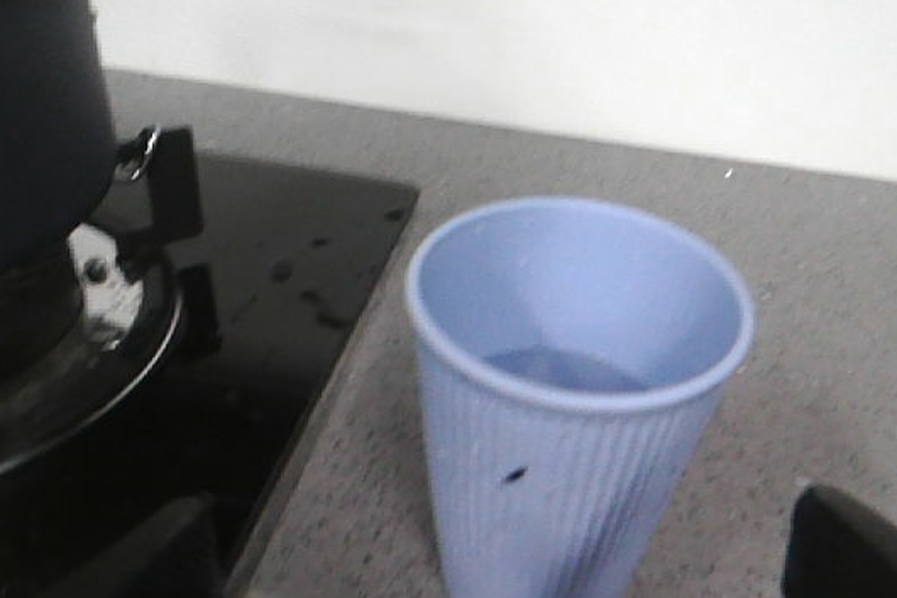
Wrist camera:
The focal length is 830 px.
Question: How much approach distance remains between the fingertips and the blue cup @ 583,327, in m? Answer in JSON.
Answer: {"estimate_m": 0.13}

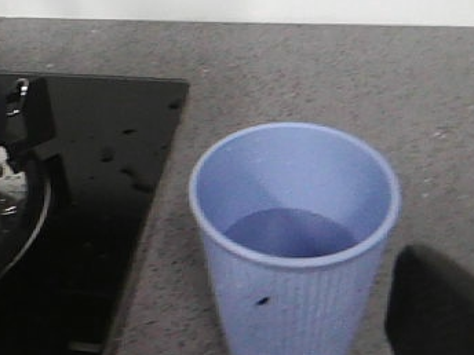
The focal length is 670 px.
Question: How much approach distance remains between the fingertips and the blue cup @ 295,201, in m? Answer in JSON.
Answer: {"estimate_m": 0.19}

